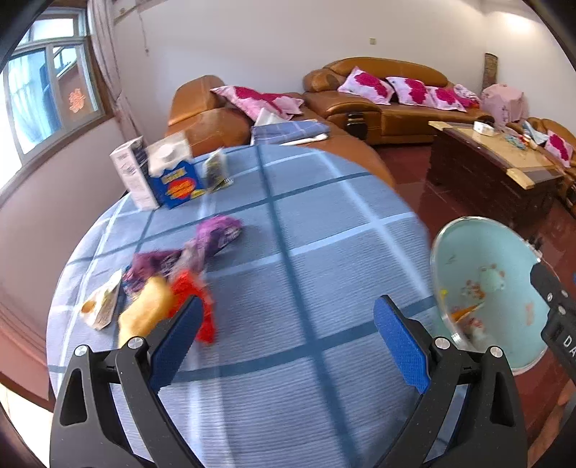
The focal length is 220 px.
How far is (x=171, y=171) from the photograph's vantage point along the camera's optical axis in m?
0.306

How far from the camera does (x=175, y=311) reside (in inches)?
6.38

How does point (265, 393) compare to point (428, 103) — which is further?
point (428, 103)

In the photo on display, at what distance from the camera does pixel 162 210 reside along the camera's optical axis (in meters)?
0.340

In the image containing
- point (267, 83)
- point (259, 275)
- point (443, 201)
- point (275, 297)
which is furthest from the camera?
point (267, 83)

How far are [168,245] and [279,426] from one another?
0.833ft

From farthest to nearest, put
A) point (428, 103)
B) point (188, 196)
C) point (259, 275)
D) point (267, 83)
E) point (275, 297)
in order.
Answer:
1. point (267, 83)
2. point (428, 103)
3. point (188, 196)
4. point (259, 275)
5. point (275, 297)

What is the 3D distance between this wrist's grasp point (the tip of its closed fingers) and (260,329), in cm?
6.4

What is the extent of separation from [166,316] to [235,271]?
8.8 centimetres

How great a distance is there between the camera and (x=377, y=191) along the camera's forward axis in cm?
27.5

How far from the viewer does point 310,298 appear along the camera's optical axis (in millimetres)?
186

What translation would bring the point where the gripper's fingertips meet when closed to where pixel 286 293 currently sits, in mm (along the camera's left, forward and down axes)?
(1, 65, 16)

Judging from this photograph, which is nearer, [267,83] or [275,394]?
[275,394]

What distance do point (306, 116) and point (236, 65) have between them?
1.191 m

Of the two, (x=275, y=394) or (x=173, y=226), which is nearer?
(x=275, y=394)

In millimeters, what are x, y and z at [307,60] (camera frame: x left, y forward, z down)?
(-208, 1886, -1956)

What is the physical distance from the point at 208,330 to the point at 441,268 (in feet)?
1.072

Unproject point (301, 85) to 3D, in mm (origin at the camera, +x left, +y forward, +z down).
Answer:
(-142, 2080, -1700)

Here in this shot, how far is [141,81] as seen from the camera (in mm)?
1591

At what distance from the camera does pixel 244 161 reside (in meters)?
0.403

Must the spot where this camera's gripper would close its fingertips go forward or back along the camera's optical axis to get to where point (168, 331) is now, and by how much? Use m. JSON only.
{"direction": "back", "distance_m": 0.057}

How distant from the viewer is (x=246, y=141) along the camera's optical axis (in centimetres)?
110.7

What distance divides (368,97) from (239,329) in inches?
82.58

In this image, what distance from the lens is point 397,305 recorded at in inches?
6.36

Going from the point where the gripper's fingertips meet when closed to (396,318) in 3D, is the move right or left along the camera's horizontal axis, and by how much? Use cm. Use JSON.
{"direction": "right", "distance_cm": 4.7}

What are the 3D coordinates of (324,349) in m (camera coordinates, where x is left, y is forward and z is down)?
(-0.027, 0.148, 0.083)

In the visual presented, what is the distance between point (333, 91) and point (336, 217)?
208.6cm
